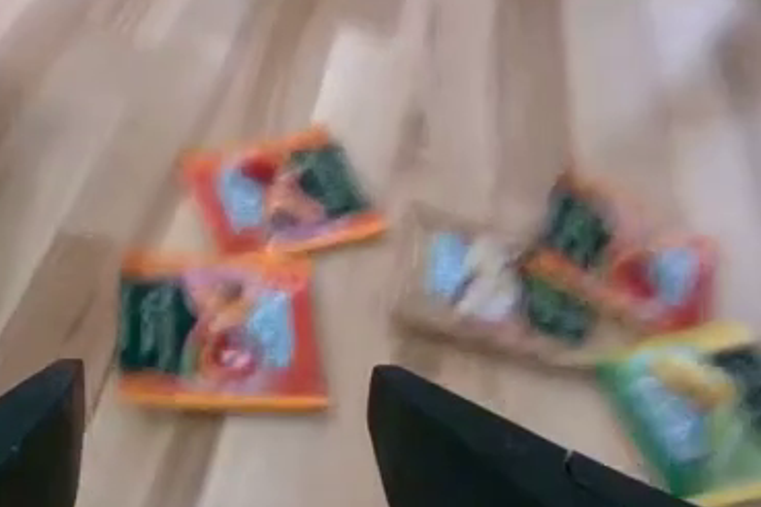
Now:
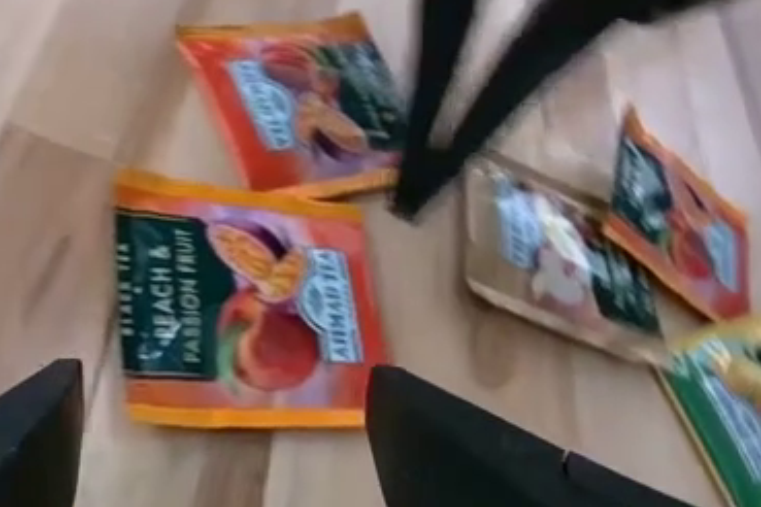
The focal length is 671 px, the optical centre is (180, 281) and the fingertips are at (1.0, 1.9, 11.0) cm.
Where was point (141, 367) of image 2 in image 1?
[131, 368]
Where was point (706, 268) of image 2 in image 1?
[649, 290]
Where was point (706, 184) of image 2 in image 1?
[660, 221]
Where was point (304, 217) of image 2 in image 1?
[260, 271]
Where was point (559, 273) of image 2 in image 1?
[486, 299]
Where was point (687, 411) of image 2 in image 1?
[616, 404]
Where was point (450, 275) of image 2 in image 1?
[385, 304]
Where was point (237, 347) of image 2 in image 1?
[199, 356]
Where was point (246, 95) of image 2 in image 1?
[226, 192]
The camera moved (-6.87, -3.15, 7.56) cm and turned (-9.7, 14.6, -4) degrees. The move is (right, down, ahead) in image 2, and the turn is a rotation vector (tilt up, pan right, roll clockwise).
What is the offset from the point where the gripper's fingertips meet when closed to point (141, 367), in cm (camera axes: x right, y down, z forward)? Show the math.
Same point in image 1: (131, 368)
Lens distortion: small
Corrected for the turn = (131, 368) rotated by (9.7, -14.6, 4) degrees = (-50, 245)
Shift in x = -50 - 141 = -191 px
Pixels from centre = -50 - 180 = -230 px
Depth = (focal length · move right - pixels from centre · move ahead) / shift = (671 · (-6.87) - (-230) · 7.56) / (-191) = (-4609.77 - (-1738.8)) / (-191) = -2870.97 / (-191) = 15.0 cm
Right of the camera = (x - centre x) · depth / focal length = (141 - 180) · 15.0 / 671 = -0.9 cm
Down from the camera = (y - centre y) · depth / focal length = (367 - 281) · 15.0 / 671 = 1.9 cm
Offset = (right, down, depth) - fingertips = (-0.9, 1.9, 15.0) - (1.0, 1.9, 11.0) = (-1.9, 0.0, 4.0) cm
Would closing now pinch that exact spot? no
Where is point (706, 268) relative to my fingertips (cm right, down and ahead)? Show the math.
Same point in image 1: (649, 290)
Lens distortion: small
Corrected for the turn = (649, 290) rotated by (9.7, -14.6, 4) degrees = (433, 205)
Shift in x = 433 - 706 = -273 px
Pixels from centre = 433 - 180 = 253 px
Depth = (focal length · move right - pixels from centre · move ahead) / shift = (671 · (-6.87) - 253 · 7.56) / (-273) = (-4609.77 - 1912.68) / (-273) = -6522.45 / (-273) = 23.9 cm
Right of the camera ≈ 19.0 cm
Down from the camera ≈ -0.5 cm
Offset = (right, down, depth) - fingertips = (19.0, -0.5, 23.9) - (1.0, 1.9, 11.0) = (18.0, -2.4, 12.9) cm
Would closing now pinch that exact spot? no
